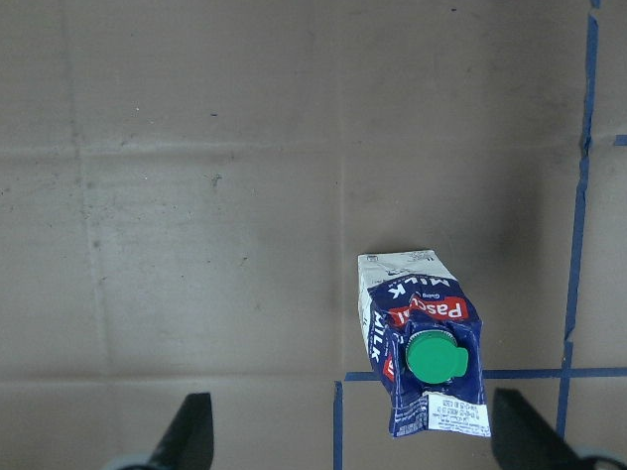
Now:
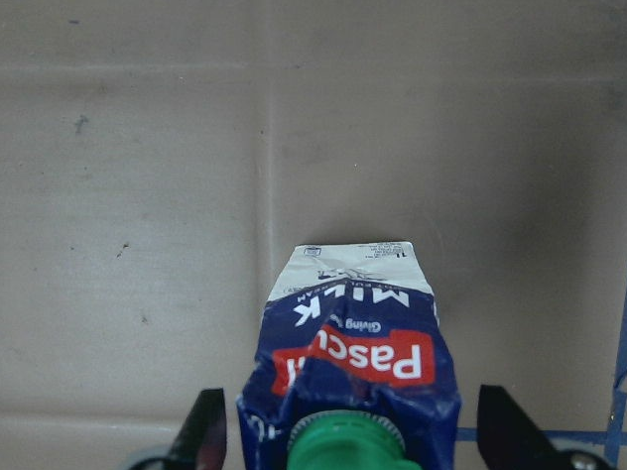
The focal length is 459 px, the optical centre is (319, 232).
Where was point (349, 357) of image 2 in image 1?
[427, 309]
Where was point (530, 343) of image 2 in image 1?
[510, 313]
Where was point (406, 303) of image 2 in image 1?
[448, 285]
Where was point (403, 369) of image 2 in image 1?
[453, 313]
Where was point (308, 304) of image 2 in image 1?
[396, 288]
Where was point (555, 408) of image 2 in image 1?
[527, 355]
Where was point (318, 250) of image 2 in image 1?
[376, 257]
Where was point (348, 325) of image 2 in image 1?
[424, 296]
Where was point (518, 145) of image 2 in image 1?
[499, 187]
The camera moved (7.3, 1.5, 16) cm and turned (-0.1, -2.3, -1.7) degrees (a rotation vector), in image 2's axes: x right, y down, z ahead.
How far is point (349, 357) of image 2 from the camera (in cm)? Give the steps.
Match in image 1: (427, 309)
Lens distortion: small
Corrected for the turn = (427, 309) rotated by (0.1, 2.3, 1.7) degrees = (444, 312)
Parallax in x = 444 − 349 = 95 px
Pixels from centre = 444 − 319 = 125 px
Depth = (focal length × move right − pixels from centre × move ahead) / parallax = (459 × 7.3 − 125 × 16) / 95 = (3350.7 − 2000) / 95 = 1350.7 / 95 = 14.2 cm
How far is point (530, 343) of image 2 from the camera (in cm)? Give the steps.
Match in image 1: (510, 313)
Lens distortion: small
Corrected for the turn = (510, 313) rotated by (0.1, 2.3, 1.7) degrees = (529, 320)
Parallax in y = 320 − 343 = -23 px
Pixels from centre = 320 − 232 = 88 px
Depth = (focal length × move down − pixels from centre × move ahead) / parallax = (459 × 1.5 − 88 × 16) / (-23) = (688.5 − 1408) / (-23) = -719.5 / (-23) = 31.3 cm
